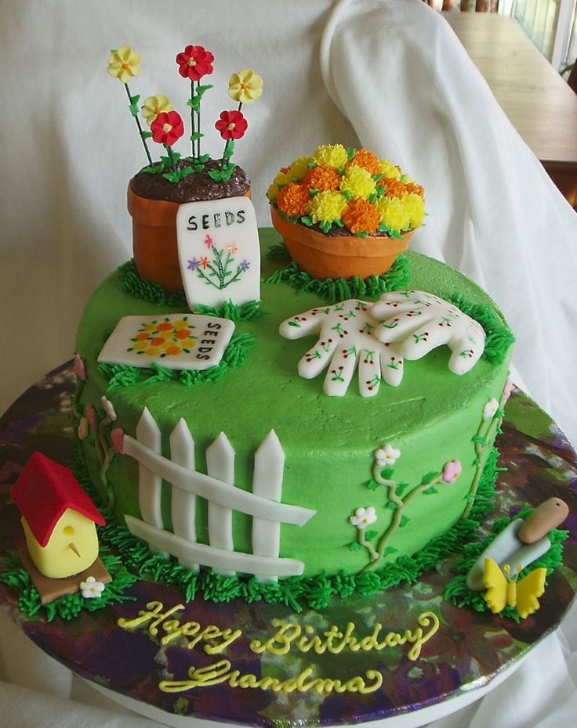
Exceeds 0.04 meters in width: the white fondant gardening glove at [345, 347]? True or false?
true

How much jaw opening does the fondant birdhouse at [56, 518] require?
0.042 meters

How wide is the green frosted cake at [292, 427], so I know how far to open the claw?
0.243 meters

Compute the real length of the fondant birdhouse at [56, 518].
0.073 meters

